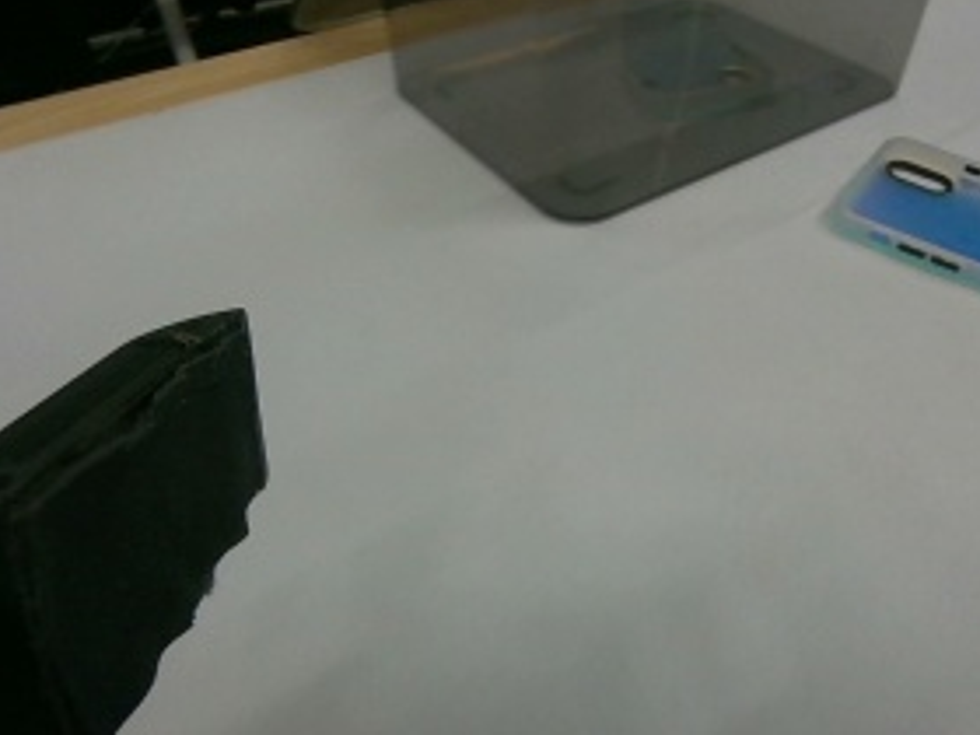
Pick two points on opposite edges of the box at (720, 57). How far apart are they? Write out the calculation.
Real size ≈ 25.2 cm
Edge pixels: (393, 57), (904, 57)
Apparent size = 904 - 393 = 511 px
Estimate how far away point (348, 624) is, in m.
0.188
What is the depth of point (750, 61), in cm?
31.0
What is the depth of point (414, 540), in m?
0.205
